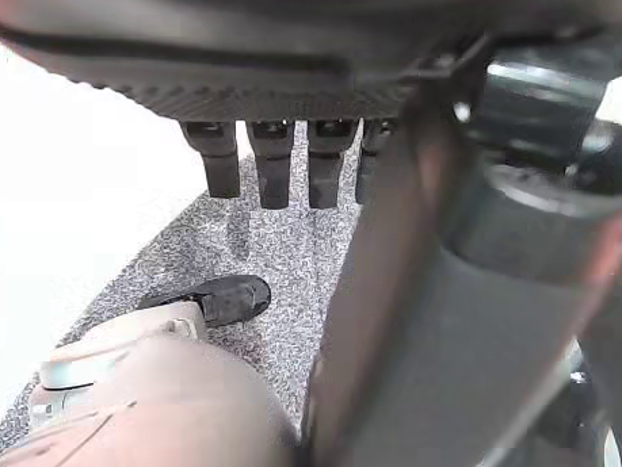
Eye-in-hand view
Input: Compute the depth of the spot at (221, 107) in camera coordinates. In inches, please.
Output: approx. 3.3 in
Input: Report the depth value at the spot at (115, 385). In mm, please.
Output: approx. 120 mm
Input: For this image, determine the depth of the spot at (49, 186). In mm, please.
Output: approx. 564 mm
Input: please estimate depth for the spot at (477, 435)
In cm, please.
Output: approx. 8.1 cm
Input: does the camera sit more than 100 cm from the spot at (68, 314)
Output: no
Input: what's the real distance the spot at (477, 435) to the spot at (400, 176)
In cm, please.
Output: approx. 5.2 cm
